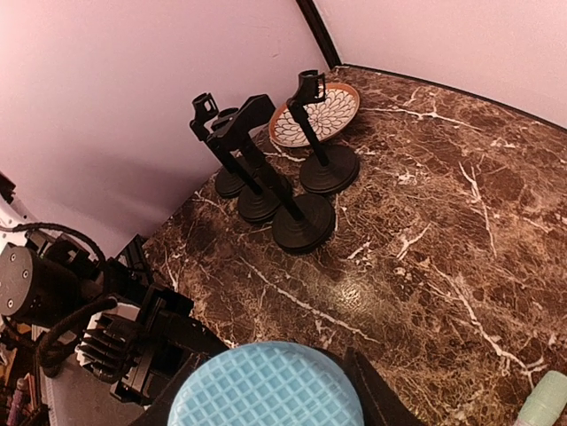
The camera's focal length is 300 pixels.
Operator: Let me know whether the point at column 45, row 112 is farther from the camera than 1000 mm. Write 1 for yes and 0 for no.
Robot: 0
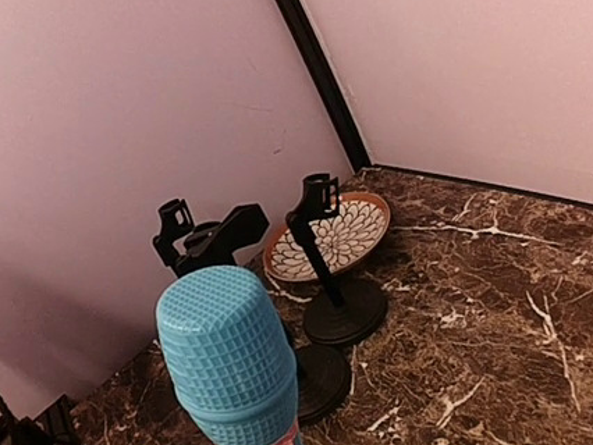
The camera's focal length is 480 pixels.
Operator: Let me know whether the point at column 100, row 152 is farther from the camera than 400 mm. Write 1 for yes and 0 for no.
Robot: 1
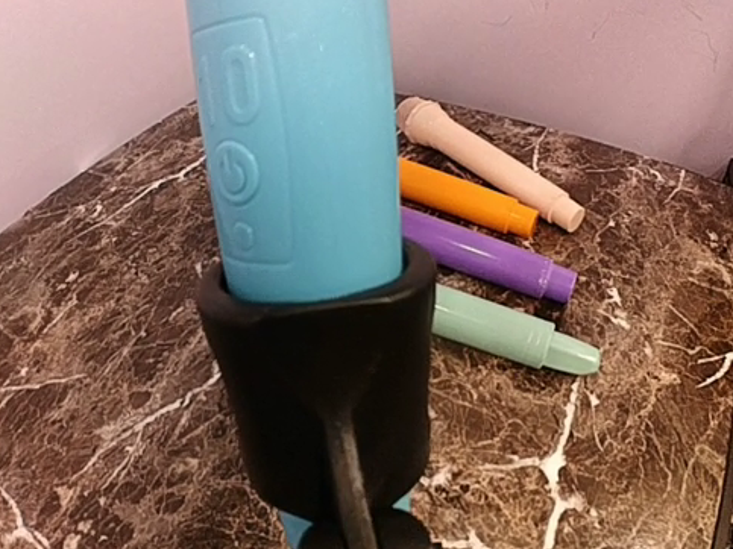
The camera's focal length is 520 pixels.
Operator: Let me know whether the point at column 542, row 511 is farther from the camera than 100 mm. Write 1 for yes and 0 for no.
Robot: 1
